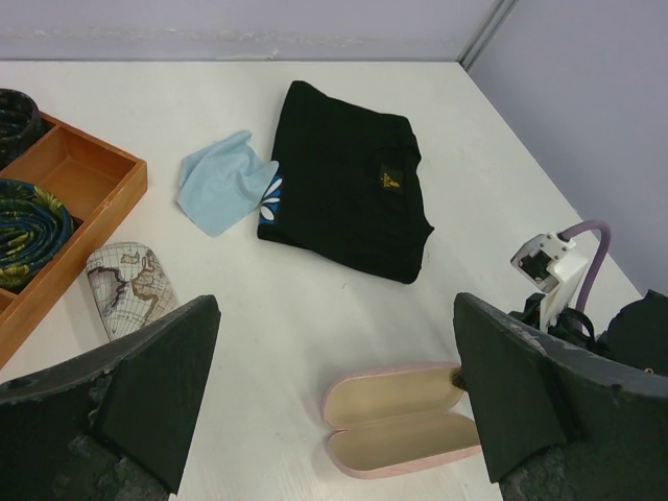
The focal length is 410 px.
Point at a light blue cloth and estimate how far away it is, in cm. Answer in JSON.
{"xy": [223, 182], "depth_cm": 48.7}
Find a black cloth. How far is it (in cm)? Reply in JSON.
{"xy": [349, 206], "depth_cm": 51.5}
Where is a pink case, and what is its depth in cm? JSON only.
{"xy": [395, 427], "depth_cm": 40.7}
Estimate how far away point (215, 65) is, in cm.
59.3
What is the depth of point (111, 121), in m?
0.48
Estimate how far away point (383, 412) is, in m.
0.41
